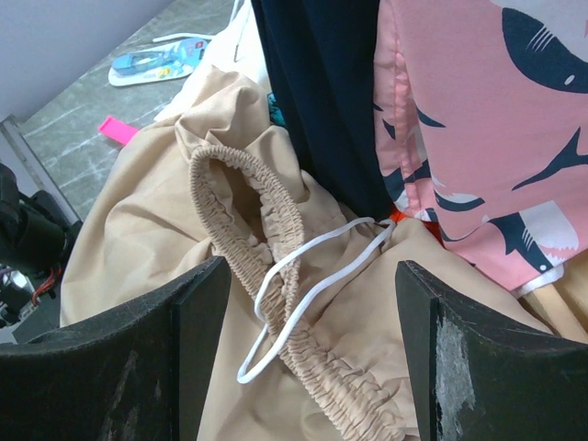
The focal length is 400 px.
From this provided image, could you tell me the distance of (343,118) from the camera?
0.267 m

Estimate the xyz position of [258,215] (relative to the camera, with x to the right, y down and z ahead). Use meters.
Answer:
(-0.031, -0.005, 0.364)

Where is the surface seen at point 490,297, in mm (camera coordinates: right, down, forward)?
(142, 56, 277)

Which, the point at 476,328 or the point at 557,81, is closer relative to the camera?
the point at 476,328

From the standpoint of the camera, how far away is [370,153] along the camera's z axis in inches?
11.70

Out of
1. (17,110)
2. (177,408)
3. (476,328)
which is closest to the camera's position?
(476,328)

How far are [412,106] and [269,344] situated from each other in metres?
0.216

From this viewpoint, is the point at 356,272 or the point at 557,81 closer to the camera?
the point at 557,81

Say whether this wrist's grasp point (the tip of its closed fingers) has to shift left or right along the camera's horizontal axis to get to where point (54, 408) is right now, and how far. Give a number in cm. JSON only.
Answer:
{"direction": "left", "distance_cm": 4.2}

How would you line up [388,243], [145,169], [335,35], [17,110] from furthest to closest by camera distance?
1. [17,110]
2. [145,169]
3. [388,243]
4. [335,35]

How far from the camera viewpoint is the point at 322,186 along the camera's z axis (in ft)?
1.188

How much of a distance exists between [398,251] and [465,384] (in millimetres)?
260

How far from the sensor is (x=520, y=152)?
0.190m

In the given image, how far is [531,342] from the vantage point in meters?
0.066

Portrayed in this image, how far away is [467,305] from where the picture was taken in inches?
3.66

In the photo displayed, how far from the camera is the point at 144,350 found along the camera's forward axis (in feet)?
0.280

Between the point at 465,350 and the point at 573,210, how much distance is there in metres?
0.265

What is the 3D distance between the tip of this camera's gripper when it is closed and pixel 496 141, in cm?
10.9

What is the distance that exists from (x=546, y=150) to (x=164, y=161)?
0.412m

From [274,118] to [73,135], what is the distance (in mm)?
372

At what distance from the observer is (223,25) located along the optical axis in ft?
2.013

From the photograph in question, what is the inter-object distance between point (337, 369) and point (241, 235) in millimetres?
136

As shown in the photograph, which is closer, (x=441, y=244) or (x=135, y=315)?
(x=135, y=315)

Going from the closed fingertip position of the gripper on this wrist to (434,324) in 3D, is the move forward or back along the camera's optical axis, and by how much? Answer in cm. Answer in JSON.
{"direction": "back", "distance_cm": 5.7}

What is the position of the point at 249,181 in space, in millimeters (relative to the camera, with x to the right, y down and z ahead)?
(-36, -32, 335)

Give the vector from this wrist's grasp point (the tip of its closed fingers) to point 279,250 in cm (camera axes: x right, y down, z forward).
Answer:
(-1.8, 0.6, 17.7)

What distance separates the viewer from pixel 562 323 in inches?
10.42
